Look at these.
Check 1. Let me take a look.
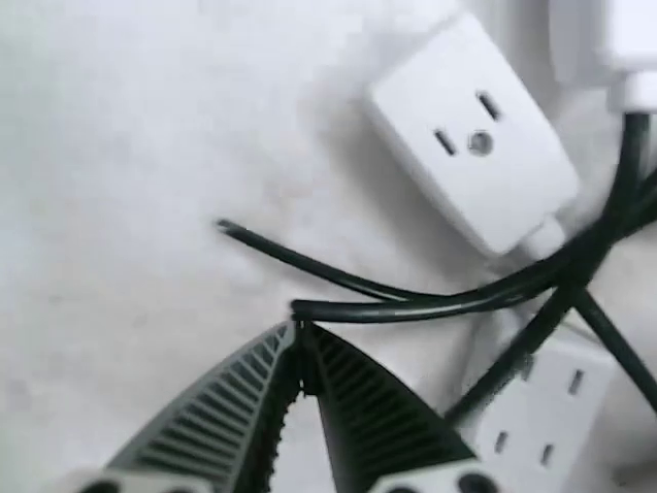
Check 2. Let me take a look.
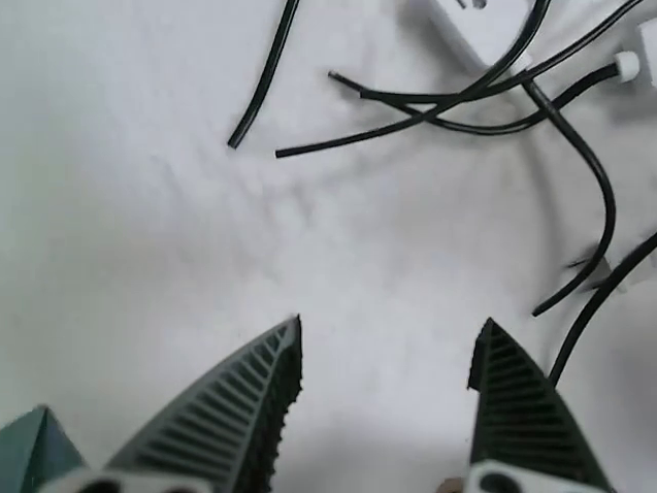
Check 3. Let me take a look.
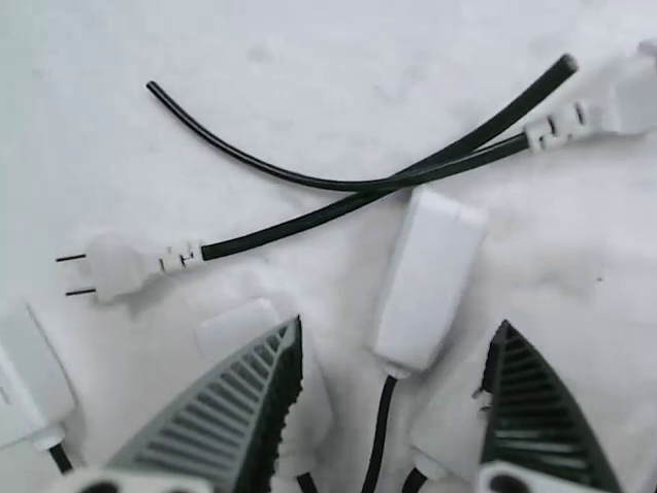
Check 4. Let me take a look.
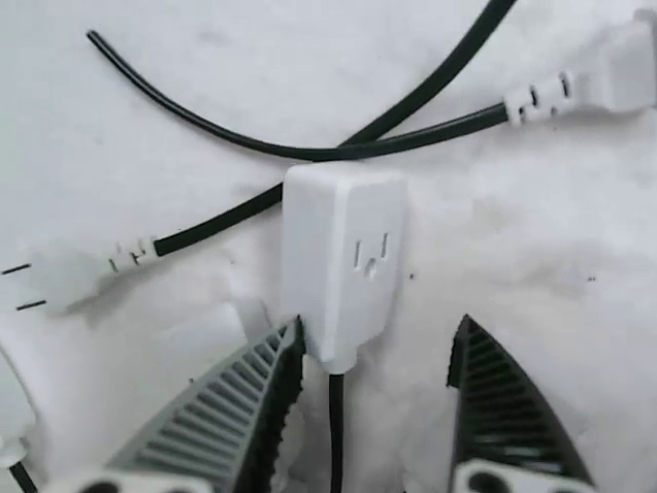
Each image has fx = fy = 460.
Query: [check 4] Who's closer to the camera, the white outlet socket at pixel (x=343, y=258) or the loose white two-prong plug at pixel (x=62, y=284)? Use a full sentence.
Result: Comparing the white outlet socket at pixel (x=343, y=258) with the loose white two-prong plug at pixel (x=62, y=284), the nearer to the camera is the white outlet socket.
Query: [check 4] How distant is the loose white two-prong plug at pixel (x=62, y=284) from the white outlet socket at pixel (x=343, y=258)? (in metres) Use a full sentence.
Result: distance from the white outlet socket at pixel (x=343, y=258) to the loose white two-prong plug at pixel (x=62, y=284) is roughly 0.093 m
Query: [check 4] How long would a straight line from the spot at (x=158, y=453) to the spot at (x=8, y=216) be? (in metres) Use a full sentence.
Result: From the spot at (x=158, y=453) to the spot at (x=8, y=216) it is 0.116 m.
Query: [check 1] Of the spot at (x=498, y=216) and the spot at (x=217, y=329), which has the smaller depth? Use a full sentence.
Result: Looking at the spot at (x=498, y=216) and the spot at (x=217, y=329), what sits nearer the lens is the spot at (x=498, y=216).
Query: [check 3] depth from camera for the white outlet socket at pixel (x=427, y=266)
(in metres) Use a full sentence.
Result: Relative to the camera, the white outlet socket at pixel (x=427, y=266) sits at a depth of 0.125 m.
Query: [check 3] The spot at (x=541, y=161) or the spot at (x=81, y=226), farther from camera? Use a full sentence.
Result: Ranking the spot at (x=541, y=161) and the spot at (x=81, y=226) by depth, the farther comes out as the spot at (x=81, y=226).
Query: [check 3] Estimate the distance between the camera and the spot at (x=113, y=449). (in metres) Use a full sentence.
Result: In camera coordinates, the spot at (x=113, y=449) has a depth of 0.186 m.
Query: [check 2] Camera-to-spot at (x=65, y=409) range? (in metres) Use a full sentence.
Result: The camera sees the spot at (x=65, y=409) at a depth of 0.258 m.
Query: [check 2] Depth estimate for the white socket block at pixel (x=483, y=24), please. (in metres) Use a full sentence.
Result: The estimated depth of the white socket block at pixel (x=483, y=24) from the camera is 0.183 m.
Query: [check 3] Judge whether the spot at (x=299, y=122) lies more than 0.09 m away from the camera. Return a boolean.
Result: true
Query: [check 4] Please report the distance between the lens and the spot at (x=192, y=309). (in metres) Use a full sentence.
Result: The z-distance from the camera to the spot at (x=192, y=309) is 0.152 m.
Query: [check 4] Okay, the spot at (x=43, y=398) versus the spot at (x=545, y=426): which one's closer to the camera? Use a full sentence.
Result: Of the spot at (x=43, y=398) and the spot at (x=545, y=426), nearest the camera position is the spot at (x=545, y=426).
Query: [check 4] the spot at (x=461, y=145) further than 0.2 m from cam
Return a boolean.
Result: false
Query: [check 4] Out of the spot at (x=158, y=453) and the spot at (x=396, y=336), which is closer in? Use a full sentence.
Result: Of the spot at (x=158, y=453) and the spot at (x=396, y=336), the shallower in depth is the spot at (x=158, y=453).
